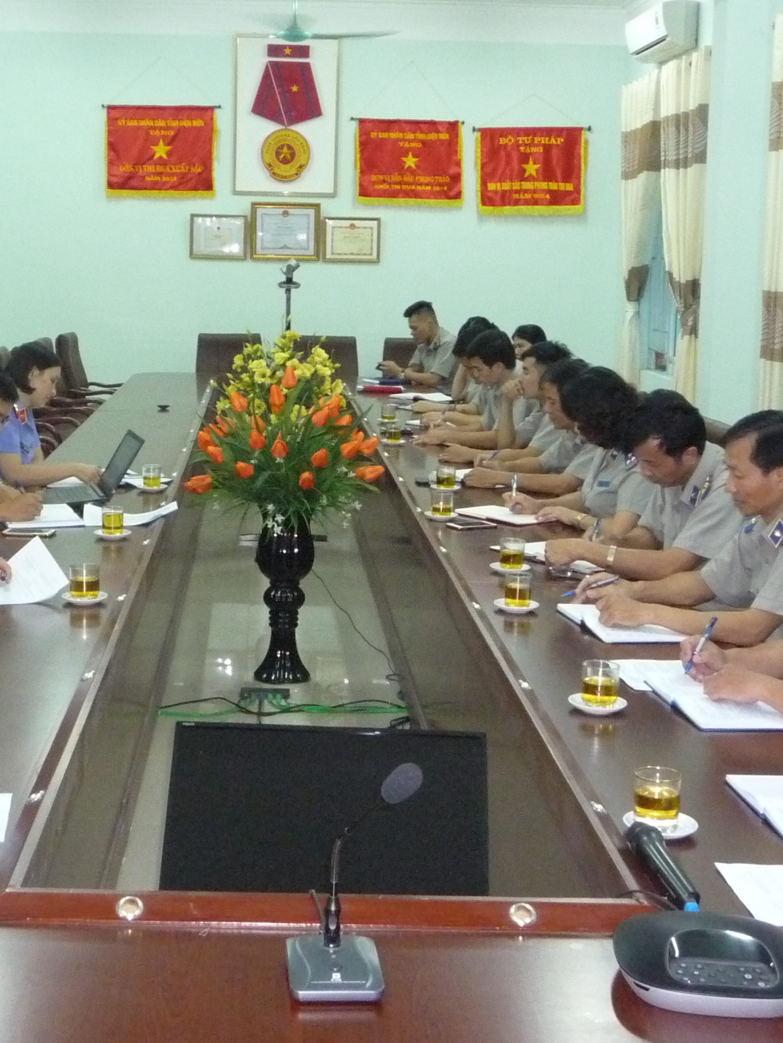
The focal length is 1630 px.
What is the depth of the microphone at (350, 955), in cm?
193.9
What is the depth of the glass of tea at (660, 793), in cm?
247.4
